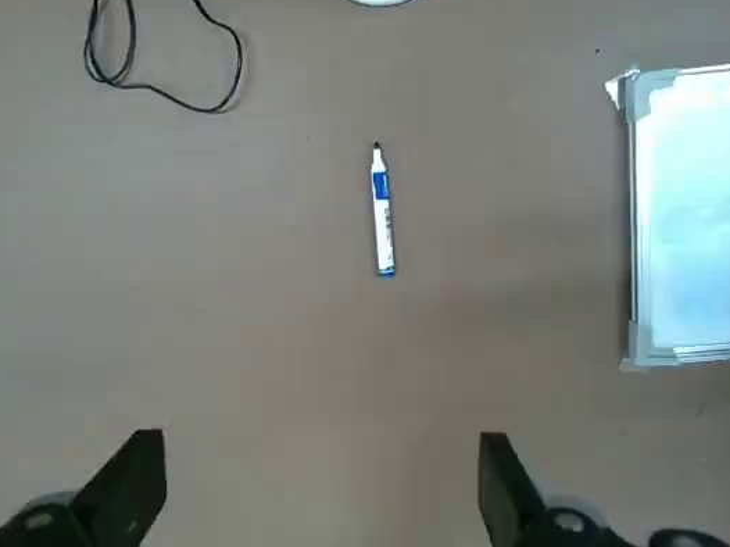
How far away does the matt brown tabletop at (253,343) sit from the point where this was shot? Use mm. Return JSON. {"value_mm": 586}
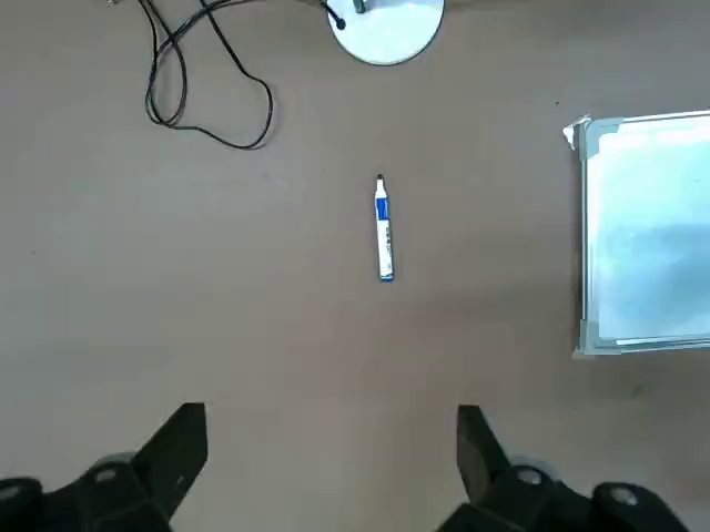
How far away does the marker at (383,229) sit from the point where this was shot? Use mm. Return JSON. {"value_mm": 548}
